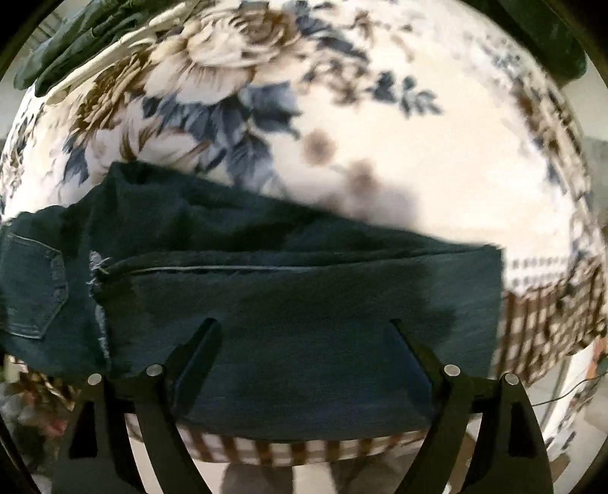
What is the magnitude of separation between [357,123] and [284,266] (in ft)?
0.444

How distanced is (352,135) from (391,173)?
0.045m

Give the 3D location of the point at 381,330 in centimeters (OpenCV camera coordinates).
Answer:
(5.1, 4.8, 14.0)

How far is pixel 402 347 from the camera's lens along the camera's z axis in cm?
9.3

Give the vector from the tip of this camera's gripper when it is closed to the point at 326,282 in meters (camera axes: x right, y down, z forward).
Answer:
(0.014, -0.020, 0.013)

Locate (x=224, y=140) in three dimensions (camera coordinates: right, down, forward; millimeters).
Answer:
(-66, -97, 172)

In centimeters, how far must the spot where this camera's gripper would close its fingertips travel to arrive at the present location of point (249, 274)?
4.4

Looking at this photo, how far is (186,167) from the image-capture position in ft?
0.565

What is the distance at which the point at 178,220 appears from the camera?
0.157 meters

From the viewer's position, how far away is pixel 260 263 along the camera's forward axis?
0.473 ft

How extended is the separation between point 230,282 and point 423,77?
284 mm

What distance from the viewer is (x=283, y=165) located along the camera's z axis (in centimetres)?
17.1

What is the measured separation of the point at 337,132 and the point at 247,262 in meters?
0.127

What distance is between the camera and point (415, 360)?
7.9 cm

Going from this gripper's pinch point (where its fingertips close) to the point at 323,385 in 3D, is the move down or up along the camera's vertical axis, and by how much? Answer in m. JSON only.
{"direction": "down", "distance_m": 0.047}

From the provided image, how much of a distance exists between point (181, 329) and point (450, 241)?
0.218 meters

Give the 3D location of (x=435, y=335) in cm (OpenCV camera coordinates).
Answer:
(9.4, 5.6, 13.9)

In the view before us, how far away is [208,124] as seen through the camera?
0.566 ft

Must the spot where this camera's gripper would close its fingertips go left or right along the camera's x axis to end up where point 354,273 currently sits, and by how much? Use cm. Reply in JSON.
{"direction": "right", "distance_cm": 3.1}

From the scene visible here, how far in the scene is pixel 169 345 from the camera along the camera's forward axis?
5.39 inches

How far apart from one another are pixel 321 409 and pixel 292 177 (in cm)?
16.8

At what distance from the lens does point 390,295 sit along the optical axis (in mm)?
142
